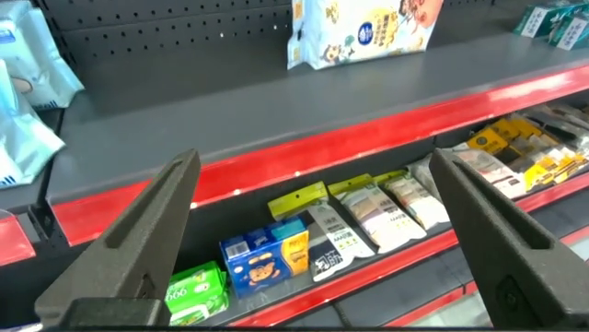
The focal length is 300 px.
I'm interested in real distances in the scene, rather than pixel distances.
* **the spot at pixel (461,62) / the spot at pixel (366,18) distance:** 18 centimeters
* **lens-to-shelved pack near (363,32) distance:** 43 centimeters
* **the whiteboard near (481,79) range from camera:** No whiteboard in this image
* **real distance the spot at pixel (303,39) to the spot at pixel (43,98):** 35 centimeters
